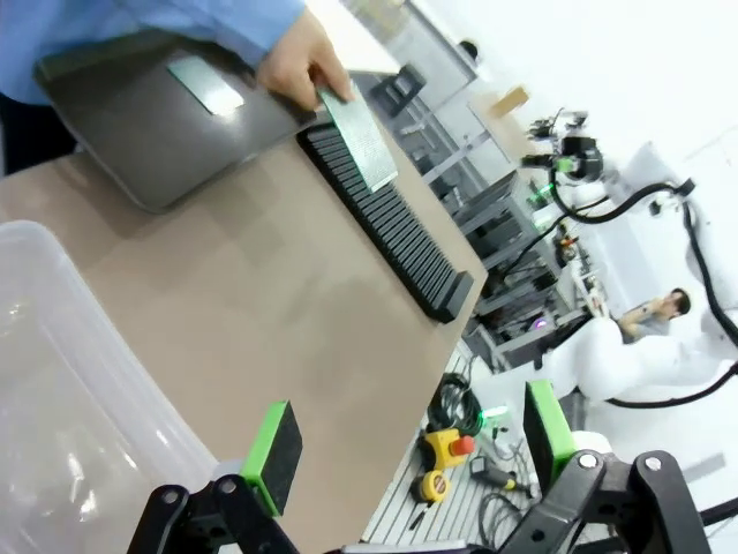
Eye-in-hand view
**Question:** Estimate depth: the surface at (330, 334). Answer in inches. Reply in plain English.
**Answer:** Looking through the camera, the surface at (330, 334) is about 23.7 in away.

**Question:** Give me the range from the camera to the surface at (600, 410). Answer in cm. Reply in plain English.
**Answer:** The camera is separated from the surface at (600, 410) by 339.7 cm.

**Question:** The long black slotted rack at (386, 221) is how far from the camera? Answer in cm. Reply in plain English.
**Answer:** The depth of the long black slotted rack at (386, 221) is 82.0 cm.

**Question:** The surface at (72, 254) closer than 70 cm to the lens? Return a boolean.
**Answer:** True

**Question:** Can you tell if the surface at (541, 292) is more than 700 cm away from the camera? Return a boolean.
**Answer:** False

